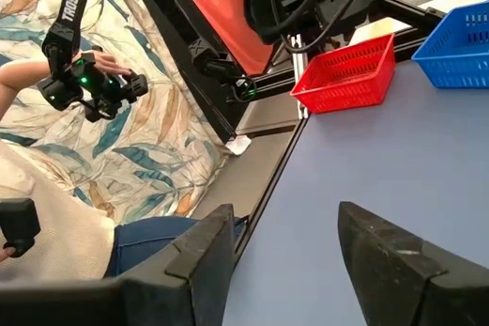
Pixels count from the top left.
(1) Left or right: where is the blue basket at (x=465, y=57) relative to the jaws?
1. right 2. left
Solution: 1
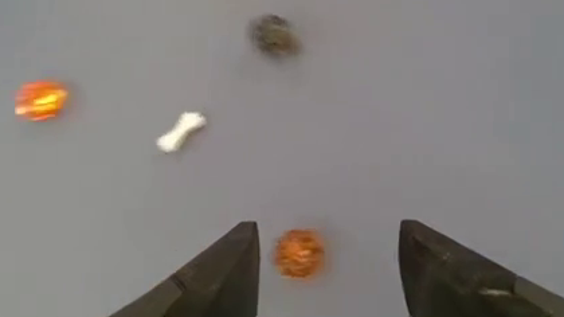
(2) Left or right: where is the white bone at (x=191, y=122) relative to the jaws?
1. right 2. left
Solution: 2
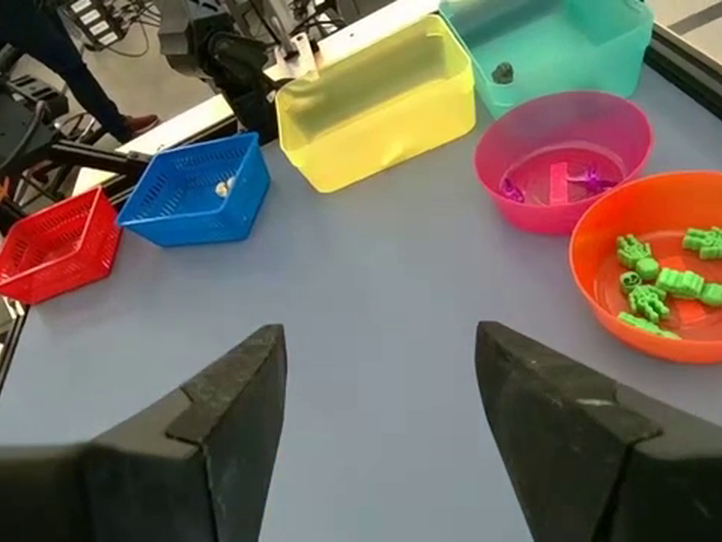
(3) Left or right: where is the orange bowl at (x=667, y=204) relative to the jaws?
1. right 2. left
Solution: 1
